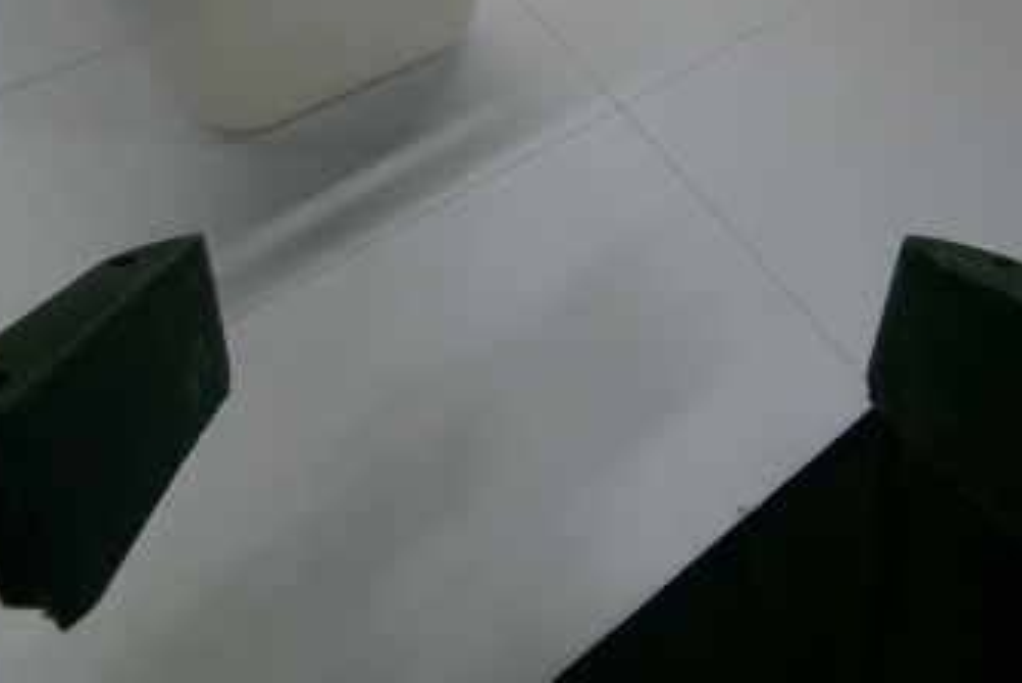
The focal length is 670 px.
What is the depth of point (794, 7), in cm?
22.3
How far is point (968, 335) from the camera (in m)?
0.075
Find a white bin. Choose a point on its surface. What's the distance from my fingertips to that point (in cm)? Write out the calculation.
Where the fingertips would meet: pixel (534, 287), depth ≈ 10.8 cm
White bin: pixel (273, 26), depth ≈ 14.9 cm
Ahead = object depth − fingertip depth = 14.9 − 10.8 = 4.1 cm
Right of the fingertips ≈ -5.7 cm
Down from the fingertips ≈ -6.1 cm
Distance = √(ahead² + right² + down²) = √(4.1² + (-5.7)² + (-6.1)²) = 9.3 cm
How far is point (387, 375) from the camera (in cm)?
15.9
